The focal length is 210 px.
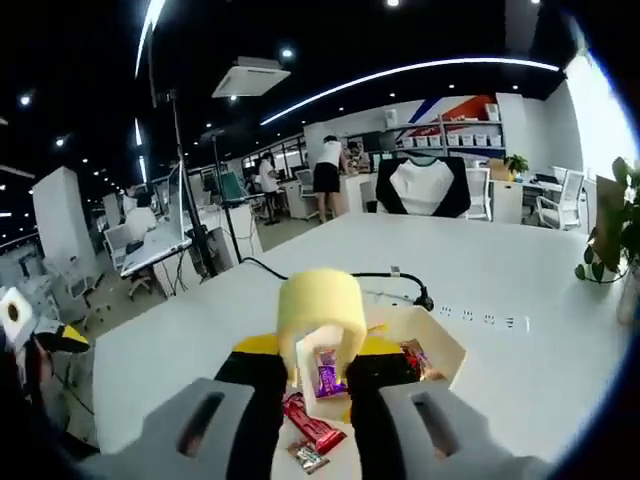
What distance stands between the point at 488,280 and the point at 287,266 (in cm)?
45.7

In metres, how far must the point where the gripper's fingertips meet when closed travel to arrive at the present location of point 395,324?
0.159

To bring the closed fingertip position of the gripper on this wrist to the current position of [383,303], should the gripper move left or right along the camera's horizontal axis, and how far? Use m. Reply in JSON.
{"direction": "right", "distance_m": 0.100}

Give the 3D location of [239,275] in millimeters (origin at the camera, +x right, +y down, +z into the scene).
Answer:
(-192, 92, 490)

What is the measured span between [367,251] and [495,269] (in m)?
0.325

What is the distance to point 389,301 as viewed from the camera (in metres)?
0.331

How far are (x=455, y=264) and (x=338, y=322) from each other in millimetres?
446

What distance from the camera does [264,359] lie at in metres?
0.075

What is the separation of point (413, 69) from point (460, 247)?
395.5 cm

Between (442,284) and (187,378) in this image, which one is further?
(442,284)

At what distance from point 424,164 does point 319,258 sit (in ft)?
2.120

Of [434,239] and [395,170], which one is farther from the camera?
[395,170]

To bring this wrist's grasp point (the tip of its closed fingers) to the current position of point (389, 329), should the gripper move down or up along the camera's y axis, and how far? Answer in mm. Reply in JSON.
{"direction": "down", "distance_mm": 63}

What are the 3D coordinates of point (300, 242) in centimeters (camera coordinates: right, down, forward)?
(-5.1, 1.2, 64.1)

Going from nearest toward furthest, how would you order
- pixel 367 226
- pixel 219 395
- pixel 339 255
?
1. pixel 219 395
2. pixel 339 255
3. pixel 367 226

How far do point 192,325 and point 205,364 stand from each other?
0.367 ft

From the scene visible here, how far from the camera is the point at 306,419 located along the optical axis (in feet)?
0.484

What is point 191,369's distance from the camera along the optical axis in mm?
224

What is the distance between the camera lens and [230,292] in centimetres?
42.1

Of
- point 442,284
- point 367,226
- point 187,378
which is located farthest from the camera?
point 367,226

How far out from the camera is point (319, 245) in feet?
1.974

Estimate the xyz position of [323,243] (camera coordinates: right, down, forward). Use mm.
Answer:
(18, 15, 610)

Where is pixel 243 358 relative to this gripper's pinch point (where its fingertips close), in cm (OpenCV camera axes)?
(-4.2, -0.5, -5.3)

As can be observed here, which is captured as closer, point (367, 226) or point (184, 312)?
point (184, 312)

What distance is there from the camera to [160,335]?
28.8cm

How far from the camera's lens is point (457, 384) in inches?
6.19

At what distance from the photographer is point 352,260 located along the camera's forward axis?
1.610 feet
